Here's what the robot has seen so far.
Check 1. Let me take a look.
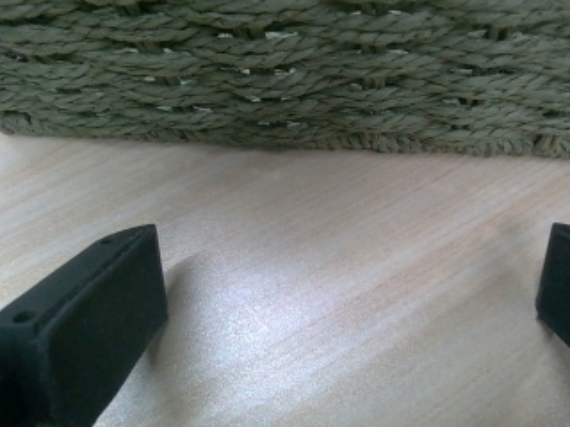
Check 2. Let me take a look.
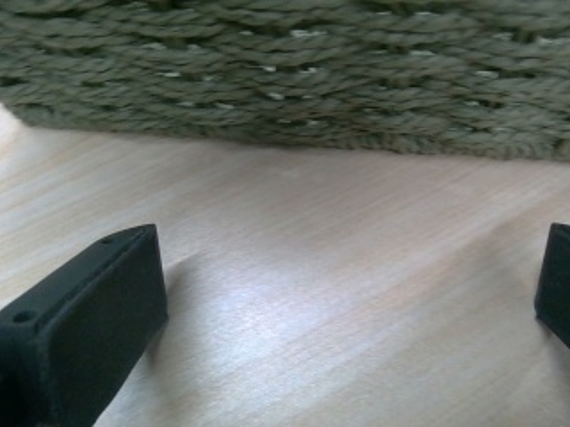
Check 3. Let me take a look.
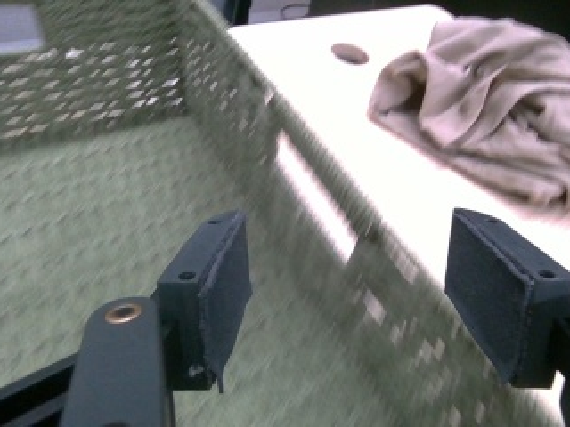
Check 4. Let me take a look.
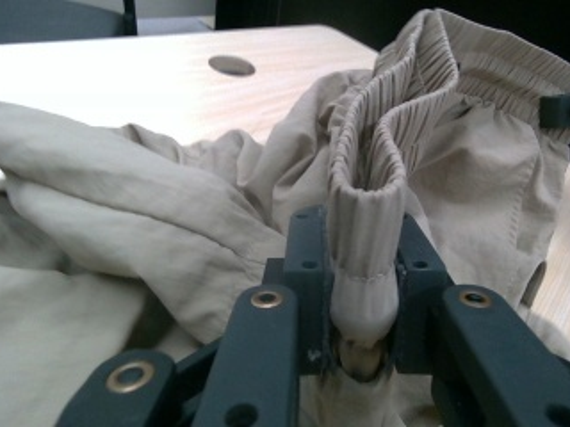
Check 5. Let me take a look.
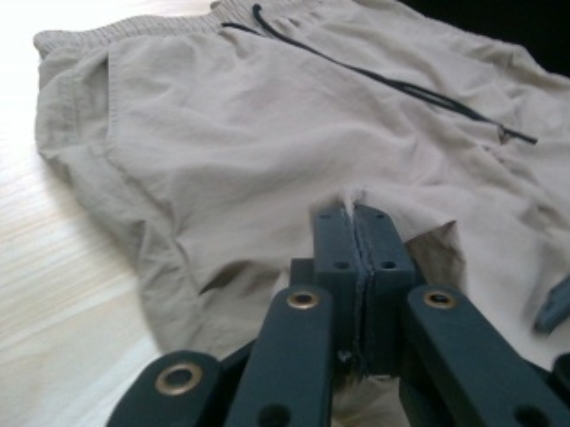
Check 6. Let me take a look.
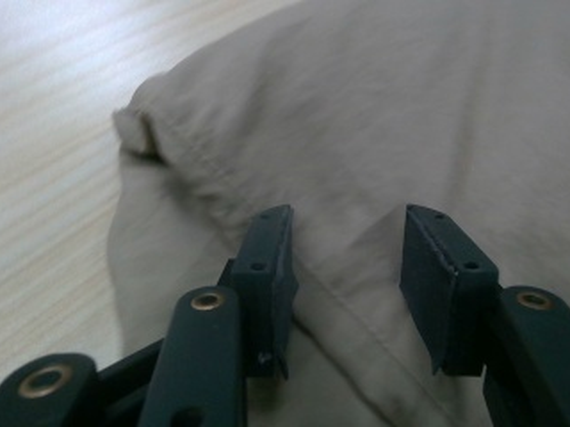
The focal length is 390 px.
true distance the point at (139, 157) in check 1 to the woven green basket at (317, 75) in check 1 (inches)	2.5
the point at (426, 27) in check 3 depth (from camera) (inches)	21.8
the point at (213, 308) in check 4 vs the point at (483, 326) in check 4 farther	point at (213, 308) in check 4
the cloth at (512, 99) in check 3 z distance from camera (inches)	12.8
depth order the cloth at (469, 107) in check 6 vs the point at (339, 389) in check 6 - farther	cloth at (469, 107) in check 6
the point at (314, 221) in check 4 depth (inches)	3.8
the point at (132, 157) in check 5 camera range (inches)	9.6
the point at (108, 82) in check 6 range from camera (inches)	6.1
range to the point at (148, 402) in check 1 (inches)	3.6
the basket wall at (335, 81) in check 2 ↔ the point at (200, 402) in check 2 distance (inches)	3.3
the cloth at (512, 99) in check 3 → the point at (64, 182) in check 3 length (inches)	14.5
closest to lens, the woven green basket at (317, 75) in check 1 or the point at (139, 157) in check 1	woven green basket at (317, 75) in check 1
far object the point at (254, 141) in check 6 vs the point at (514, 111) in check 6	point at (514, 111) in check 6
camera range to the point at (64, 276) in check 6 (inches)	4.6
